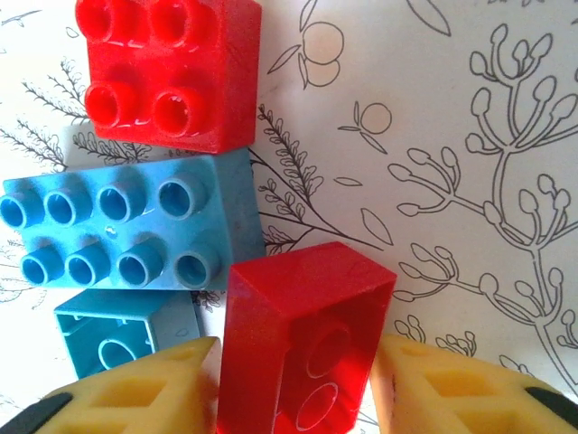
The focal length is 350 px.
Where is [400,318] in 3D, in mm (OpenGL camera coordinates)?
(29, -27, -93)

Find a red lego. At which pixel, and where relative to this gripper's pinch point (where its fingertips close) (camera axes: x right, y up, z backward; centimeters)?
(302, 348), offset (0.1, 1.0, 2.5)

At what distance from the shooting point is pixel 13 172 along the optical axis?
4.54 inches

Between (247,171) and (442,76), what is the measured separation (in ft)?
0.160

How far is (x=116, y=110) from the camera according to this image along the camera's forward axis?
0.242 feet

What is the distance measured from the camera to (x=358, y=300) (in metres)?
0.073

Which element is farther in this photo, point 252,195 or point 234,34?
point 252,195

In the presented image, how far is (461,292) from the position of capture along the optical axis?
8.6 centimetres

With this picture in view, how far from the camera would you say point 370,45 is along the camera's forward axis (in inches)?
2.96

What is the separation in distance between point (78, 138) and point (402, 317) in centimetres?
10.6

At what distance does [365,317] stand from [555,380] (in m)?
0.053

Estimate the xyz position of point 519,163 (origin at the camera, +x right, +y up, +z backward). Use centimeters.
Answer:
(4.8, 1.1, -7.4)

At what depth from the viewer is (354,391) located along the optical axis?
0.282 ft

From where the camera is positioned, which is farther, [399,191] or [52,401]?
[399,191]

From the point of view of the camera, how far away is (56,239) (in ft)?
0.303

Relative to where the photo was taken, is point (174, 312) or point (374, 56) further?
point (174, 312)

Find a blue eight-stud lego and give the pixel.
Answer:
[126,231]

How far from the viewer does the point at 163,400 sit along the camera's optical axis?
6.1 cm
